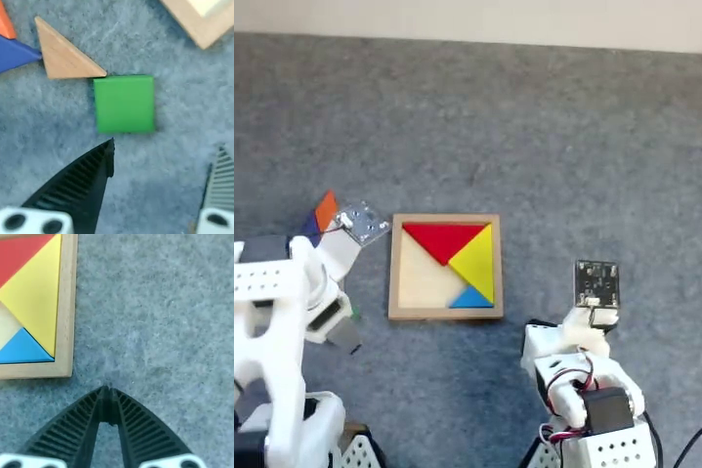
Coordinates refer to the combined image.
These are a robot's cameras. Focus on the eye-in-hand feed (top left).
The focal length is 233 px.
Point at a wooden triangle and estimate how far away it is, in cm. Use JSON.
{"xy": [63, 58], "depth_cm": 13.2}
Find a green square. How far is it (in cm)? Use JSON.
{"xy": [124, 103], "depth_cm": 14.0}
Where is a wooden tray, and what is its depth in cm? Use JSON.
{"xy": [205, 32], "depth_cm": 12.2}
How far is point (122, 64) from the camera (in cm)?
14.1
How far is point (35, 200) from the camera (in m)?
0.08
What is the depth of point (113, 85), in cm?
13.6
